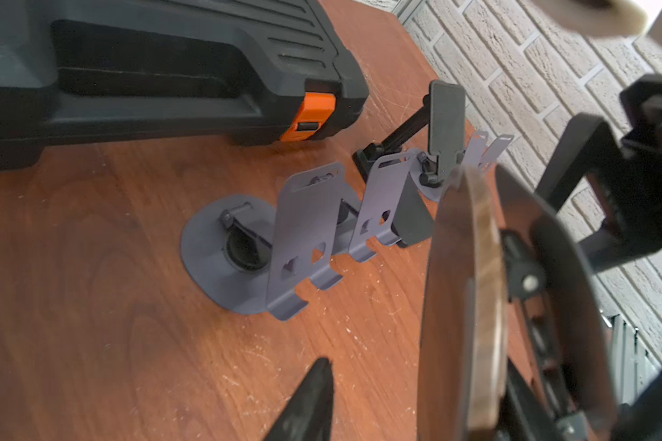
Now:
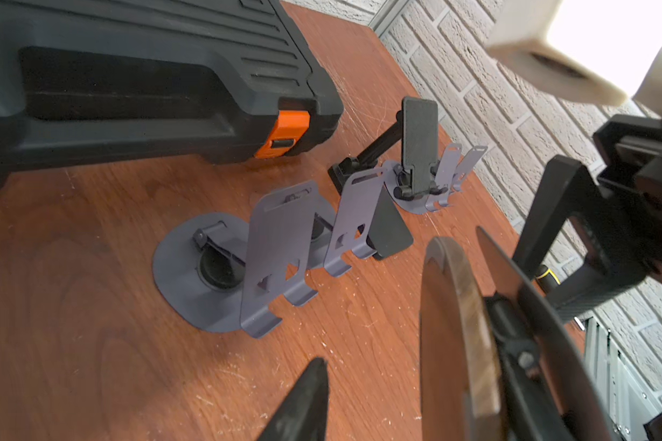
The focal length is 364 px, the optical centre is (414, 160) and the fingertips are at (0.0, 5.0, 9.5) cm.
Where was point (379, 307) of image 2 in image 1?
[403, 295]
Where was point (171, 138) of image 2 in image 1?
[198, 117]
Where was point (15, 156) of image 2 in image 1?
[47, 129]
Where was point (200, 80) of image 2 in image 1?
[227, 59]
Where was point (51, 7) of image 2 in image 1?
out of view
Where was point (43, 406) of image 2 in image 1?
[74, 378]
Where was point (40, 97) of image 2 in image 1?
[71, 72]
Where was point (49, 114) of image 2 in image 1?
[80, 90]
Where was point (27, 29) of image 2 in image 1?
[59, 2]
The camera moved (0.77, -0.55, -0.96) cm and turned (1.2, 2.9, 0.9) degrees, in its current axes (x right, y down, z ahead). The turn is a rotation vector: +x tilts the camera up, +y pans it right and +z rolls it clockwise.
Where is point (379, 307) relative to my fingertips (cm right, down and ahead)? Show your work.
Same point in image 1: (403, 295)
Lens distortion: small
Corrected for the turn = (403, 295) rotated by (-1.2, -2.9, -0.9) degrees = (387, 304)
Parallax in x = 387 - 379 = 8 px, too small to triangulate
Depth by eye ~ 33.9 cm
Right of the camera ~ -3.2 cm
Down from the camera ~ 12.9 cm
From the fingertips = (right, down, depth) - fingertips = (-3.2, 12.9, 33.9) - (0.0, 5.0, 9.5) = (-3.2, 7.9, 24.4) cm
Between the fingers? no
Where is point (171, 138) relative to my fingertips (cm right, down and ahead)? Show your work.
Same point in image 1: (198, 117)
Lens distortion: small, but non-square pixels can throw off triangulation
Depth by eye ~ 24.3 cm
Right of the camera = (x - centre x) * depth / focal length = (171 - 414) * 24.3 / 364 = -16.2 cm
Down from the camera = (y - centre y) * depth / focal length = (138 - 160) * 24.3 / 364 = -1.5 cm
From the fingertips = (right, down, depth) - fingertips = (-16.2, -1.5, 24.3) - (0.0, 5.0, 9.5) = (-16.2, -6.5, 14.8) cm
Between the fingers? no
